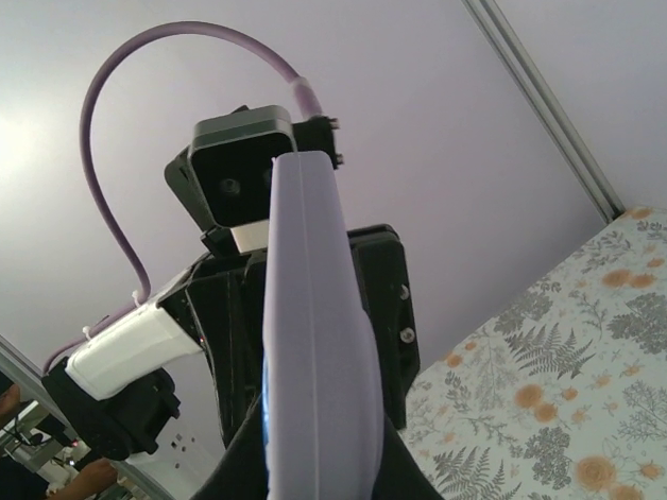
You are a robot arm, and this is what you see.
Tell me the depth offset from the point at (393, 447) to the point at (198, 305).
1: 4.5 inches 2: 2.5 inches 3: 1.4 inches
1
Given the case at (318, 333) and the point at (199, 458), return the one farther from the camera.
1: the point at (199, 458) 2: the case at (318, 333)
1
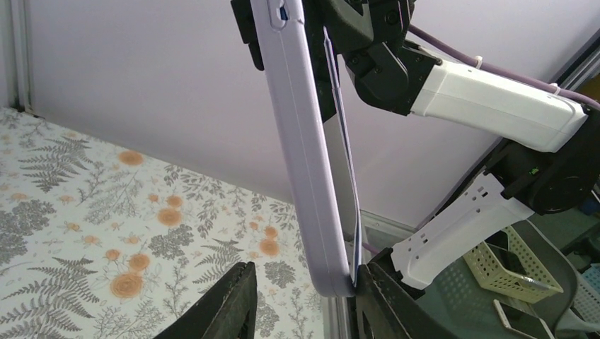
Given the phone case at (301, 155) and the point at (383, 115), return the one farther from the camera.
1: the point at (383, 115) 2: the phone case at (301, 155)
1
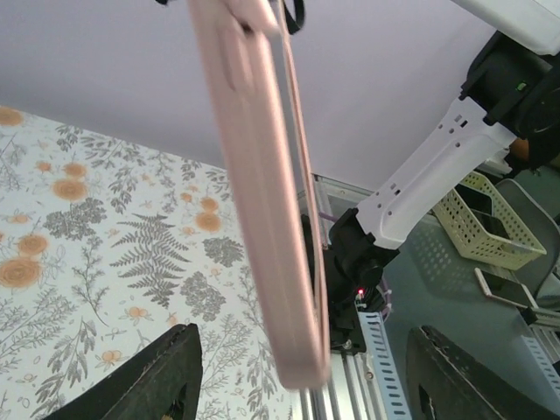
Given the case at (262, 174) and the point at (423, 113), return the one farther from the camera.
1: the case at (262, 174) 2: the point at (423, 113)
2
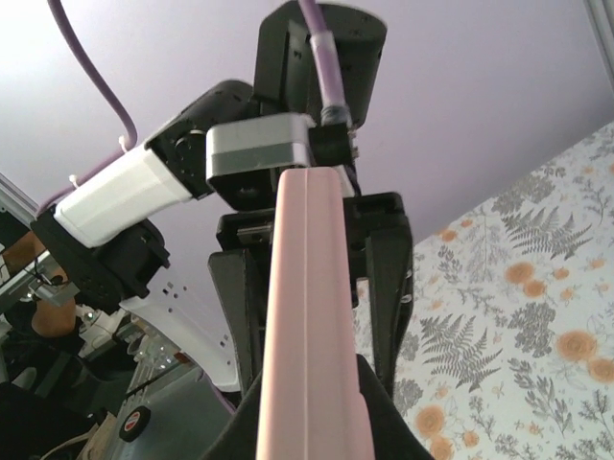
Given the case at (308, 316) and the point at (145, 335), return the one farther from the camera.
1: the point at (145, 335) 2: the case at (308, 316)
1
